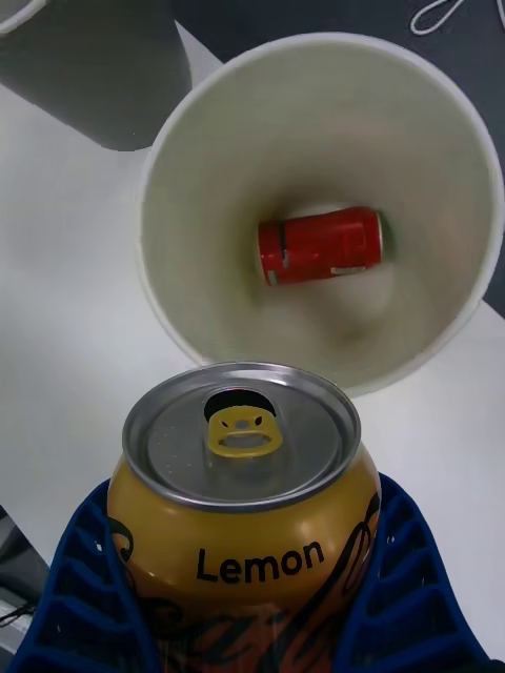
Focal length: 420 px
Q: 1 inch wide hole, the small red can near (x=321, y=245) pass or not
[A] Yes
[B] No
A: [B] No
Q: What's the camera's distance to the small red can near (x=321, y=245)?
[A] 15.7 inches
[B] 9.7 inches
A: [A] 15.7 inches
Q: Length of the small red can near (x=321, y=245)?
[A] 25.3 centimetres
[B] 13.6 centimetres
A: [B] 13.6 centimetres
